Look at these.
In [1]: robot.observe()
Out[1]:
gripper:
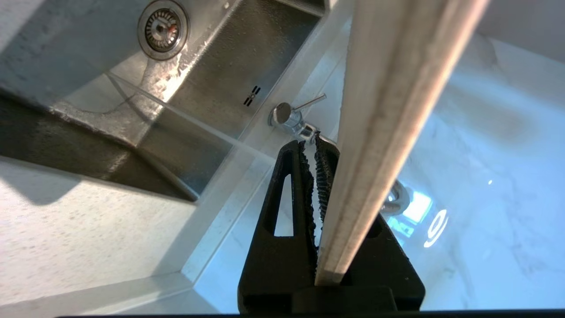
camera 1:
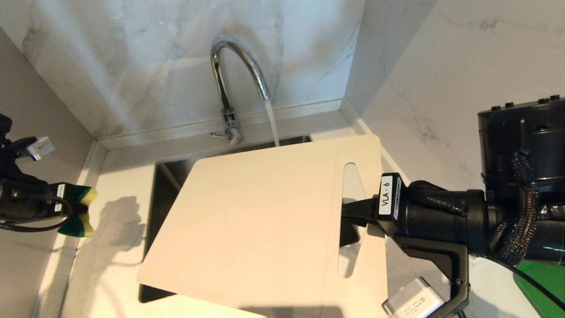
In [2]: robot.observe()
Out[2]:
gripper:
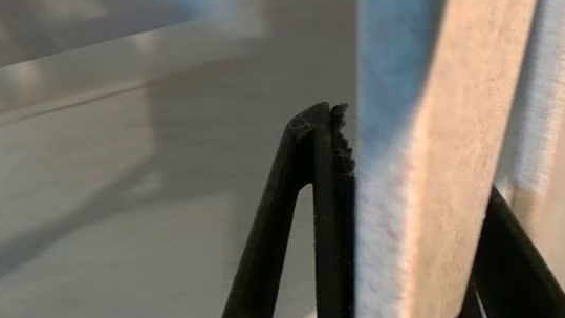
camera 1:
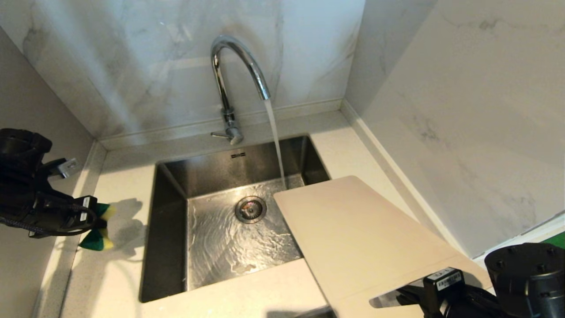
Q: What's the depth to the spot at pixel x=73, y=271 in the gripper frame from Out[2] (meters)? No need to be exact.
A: Roughly 0.24 m
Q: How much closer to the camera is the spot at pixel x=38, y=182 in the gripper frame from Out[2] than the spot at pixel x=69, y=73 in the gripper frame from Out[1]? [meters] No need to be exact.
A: 0.04 m
